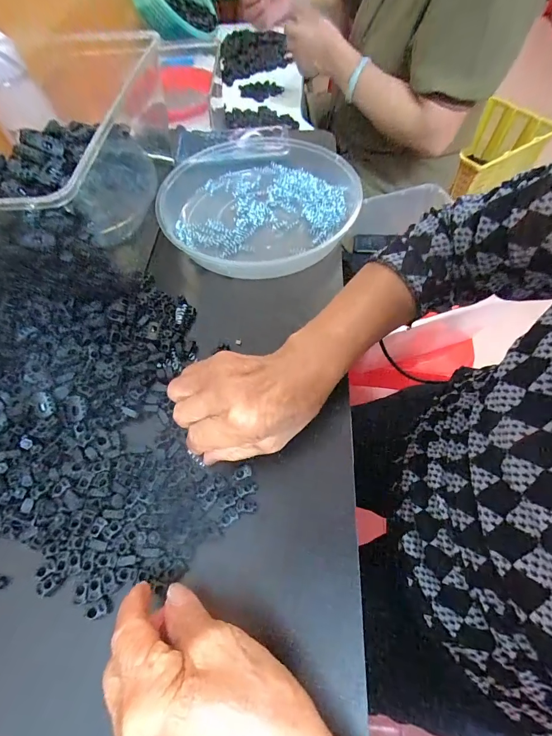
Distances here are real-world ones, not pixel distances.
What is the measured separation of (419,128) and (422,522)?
2.253 feet

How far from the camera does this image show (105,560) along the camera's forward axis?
24.8cm

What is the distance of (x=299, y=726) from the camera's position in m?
0.15

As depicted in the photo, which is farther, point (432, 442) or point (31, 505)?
point (432, 442)

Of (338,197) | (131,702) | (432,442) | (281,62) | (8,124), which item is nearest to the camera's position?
(131,702)

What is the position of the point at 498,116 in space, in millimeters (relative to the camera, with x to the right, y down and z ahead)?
(1019, -1155, 1596)

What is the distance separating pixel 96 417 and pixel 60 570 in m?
0.11

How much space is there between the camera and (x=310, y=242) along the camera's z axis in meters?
0.41

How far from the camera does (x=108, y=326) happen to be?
33.1cm

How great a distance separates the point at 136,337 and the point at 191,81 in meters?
0.90

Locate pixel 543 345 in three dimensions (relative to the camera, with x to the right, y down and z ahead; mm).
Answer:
(170, -14, 221)

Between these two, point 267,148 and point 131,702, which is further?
point 267,148

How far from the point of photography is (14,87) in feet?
1.49

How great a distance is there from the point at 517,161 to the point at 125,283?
5.600 feet

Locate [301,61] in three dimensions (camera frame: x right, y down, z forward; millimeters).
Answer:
(49, -592, 671)

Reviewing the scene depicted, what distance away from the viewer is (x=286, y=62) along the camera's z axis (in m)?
0.88

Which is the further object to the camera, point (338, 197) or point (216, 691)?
point (338, 197)

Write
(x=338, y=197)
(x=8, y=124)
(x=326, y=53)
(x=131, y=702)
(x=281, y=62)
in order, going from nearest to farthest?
(x=131, y=702)
(x=338, y=197)
(x=8, y=124)
(x=326, y=53)
(x=281, y=62)

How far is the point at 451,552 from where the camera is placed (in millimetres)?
277

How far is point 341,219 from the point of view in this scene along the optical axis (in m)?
0.42

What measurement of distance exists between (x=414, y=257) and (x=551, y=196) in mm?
95

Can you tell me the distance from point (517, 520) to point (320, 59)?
78.8cm

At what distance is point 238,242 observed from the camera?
41.2cm
